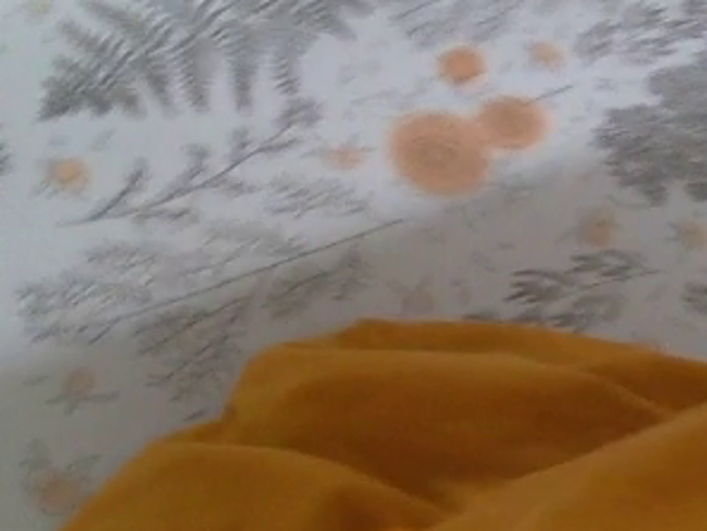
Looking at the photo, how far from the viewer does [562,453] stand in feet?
0.959

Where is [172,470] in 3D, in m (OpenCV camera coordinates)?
(-0.056, 0.065, 0.296)

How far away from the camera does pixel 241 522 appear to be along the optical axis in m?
0.283

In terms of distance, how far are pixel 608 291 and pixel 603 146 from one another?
0.265ft

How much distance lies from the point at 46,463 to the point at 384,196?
171 mm

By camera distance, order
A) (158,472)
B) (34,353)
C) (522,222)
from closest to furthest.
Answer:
(158,472), (34,353), (522,222)

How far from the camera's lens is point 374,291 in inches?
14.93

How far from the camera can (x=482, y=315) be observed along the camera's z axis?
379 millimetres

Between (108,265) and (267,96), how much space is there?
0.108m

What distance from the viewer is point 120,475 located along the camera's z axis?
302 mm

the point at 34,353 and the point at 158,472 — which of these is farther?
the point at 34,353

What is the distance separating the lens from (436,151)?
1.386 ft

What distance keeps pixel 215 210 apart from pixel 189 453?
0.403 ft

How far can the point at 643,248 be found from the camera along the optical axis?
0.407m

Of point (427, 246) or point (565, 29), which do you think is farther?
point (565, 29)

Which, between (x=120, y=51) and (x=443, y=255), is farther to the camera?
(x=120, y=51)

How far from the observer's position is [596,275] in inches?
15.57

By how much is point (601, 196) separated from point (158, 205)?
0.191m

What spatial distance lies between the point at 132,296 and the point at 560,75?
230 mm

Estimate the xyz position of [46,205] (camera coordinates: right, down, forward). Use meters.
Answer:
(-0.117, -0.021, 0.385)

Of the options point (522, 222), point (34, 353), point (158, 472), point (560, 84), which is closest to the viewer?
point (158, 472)

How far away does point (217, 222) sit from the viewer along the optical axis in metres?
0.389

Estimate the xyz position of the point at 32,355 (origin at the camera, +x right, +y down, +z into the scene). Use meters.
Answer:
(-0.113, 0.033, 0.350)
